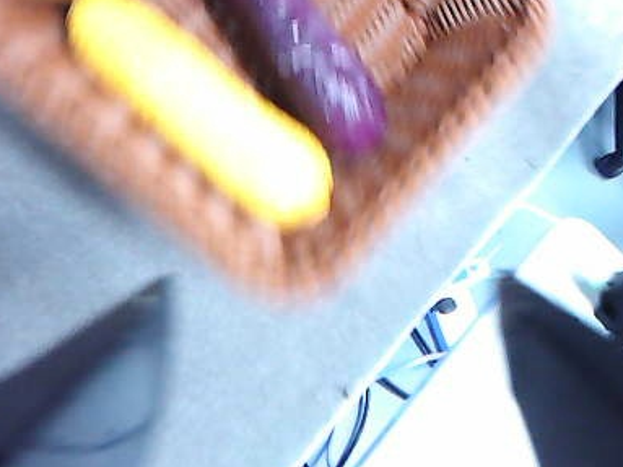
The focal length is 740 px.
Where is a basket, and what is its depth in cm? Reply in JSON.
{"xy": [443, 8], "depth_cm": 37.9}
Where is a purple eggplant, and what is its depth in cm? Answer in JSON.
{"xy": [331, 90], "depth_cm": 31.9}
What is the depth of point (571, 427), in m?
0.080
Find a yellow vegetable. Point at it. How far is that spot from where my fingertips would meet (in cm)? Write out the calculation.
Where the fingertips would meet: pixel (333, 296), depth ≈ 13.3 cm
Yellow vegetable: pixel (244, 142), depth ≈ 30.2 cm
Ahead = object depth − fingertip depth = 30.2 − 13.3 = 16.9 cm
Right of the fingertips ≈ -3.7 cm
Down from the fingertips ≈ -2.9 cm
Straight-line distance = √(ahead² + right² + down²) = √(16.9² + (-3.7)² + (-2.9)²) = 17.5 cm
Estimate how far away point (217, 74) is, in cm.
31.1
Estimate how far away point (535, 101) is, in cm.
59.6
